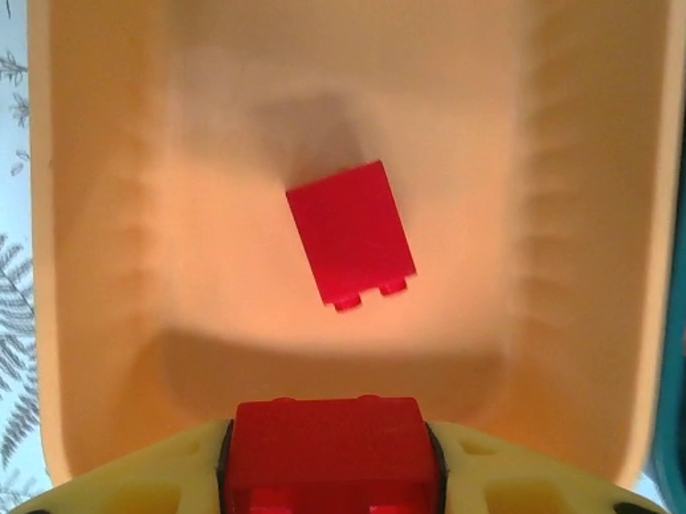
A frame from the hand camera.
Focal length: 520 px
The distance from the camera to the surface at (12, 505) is 8 in.
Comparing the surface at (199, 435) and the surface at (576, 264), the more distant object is the surface at (576, 264).
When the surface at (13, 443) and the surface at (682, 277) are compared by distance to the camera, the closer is the surface at (682, 277).
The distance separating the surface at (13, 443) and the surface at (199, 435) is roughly 6 in.
